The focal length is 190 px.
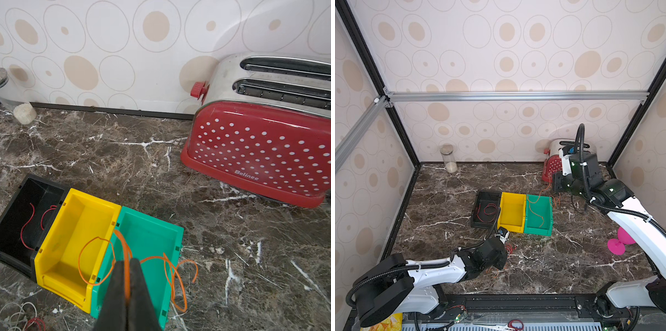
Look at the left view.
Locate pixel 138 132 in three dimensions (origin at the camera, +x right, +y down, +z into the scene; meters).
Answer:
(-0.080, -0.090, 0.532)

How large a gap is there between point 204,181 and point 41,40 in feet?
1.760

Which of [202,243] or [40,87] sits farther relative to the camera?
[40,87]

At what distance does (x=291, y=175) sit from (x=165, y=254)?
265mm

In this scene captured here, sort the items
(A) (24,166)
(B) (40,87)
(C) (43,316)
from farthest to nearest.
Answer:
(B) (40,87) > (A) (24,166) > (C) (43,316)

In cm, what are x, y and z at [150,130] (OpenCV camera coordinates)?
(-4.6, -9.3, 53.6)

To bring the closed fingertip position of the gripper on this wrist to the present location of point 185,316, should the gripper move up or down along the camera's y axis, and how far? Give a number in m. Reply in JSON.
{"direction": "down", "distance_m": 0.204}

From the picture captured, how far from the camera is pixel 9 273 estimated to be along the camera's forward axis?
347 mm

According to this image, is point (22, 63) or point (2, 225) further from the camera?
point (22, 63)

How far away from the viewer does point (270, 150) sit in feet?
1.142

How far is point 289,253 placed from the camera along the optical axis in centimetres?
41.0

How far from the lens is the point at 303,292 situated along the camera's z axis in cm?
38.4

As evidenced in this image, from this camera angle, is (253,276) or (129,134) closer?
(253,276)

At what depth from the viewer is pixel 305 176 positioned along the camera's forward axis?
36.9 cm

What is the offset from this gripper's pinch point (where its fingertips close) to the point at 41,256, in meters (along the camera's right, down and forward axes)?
(-0.206, 0.105, 0.206)

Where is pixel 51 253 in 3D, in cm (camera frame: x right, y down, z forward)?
(-22.3, 16.1, 32.6)

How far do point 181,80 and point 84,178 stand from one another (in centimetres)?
35.3

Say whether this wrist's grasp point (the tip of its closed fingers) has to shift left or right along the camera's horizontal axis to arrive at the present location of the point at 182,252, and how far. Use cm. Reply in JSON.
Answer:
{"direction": "right", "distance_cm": 5.0}

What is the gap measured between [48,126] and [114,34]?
325 mm

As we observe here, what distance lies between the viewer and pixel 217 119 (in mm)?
341

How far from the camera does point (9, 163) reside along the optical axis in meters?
0.467

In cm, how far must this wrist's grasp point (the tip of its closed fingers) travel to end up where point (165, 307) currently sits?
24.6

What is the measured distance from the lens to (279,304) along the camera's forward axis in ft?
1.220

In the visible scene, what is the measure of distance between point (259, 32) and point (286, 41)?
0.185 feet

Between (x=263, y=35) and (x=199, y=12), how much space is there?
13.4cm

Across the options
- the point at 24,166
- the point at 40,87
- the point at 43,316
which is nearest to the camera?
the point at 43,316

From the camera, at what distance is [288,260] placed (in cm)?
40.5
